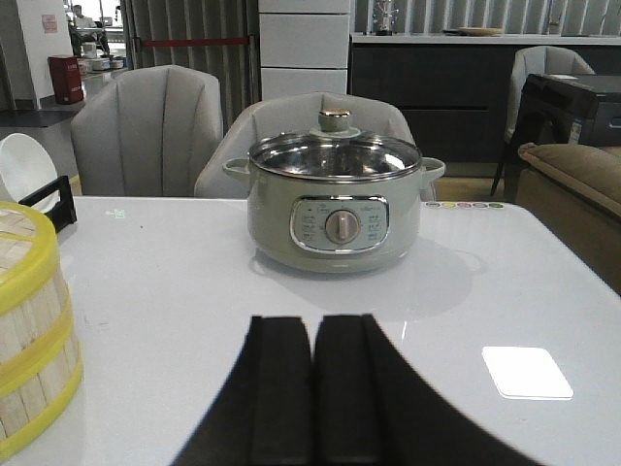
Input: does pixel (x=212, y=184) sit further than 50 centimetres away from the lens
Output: Yes
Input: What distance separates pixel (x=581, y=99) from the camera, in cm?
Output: 170.3
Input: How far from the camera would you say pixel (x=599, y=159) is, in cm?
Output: 135.3
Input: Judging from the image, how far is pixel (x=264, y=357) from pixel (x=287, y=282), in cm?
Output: 51.5
